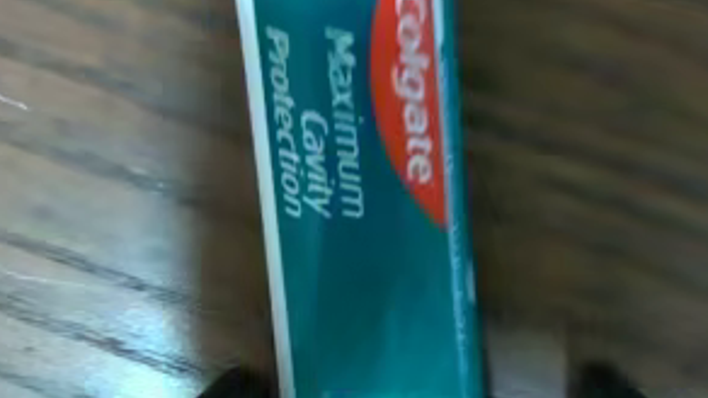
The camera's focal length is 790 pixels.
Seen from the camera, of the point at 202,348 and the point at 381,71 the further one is the point at 202,348.
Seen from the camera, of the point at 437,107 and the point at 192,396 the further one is the point at 192,396.
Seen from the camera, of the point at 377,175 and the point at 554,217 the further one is the point at 554,217.
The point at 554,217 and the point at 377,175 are 3 centimetres apart.
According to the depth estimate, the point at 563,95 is 9 centimetres from the camera.
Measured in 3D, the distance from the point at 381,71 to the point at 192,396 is 6 centimetres.
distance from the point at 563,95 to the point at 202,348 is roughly 6 centimetres
